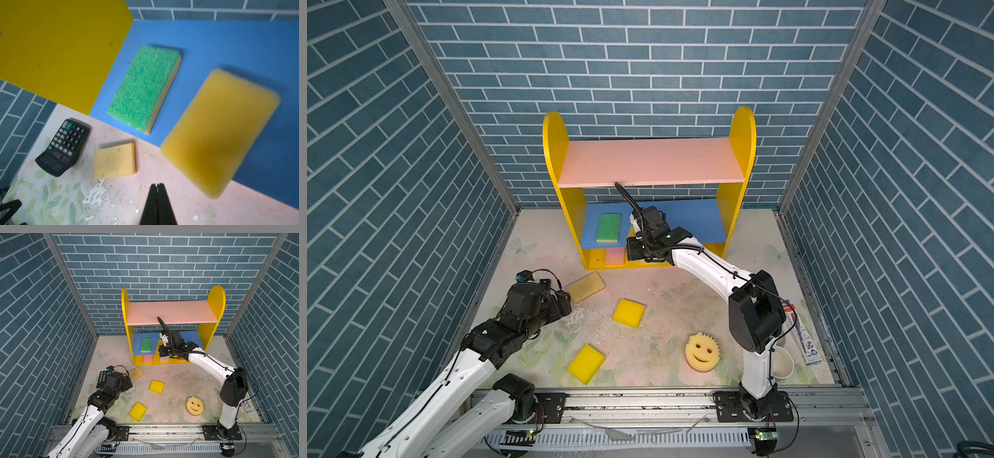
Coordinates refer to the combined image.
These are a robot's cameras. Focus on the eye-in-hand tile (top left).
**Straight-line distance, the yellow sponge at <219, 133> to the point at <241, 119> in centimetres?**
2.3

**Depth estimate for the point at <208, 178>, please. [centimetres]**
11.3

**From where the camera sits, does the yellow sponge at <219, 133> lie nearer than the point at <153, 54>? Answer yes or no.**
Yes.

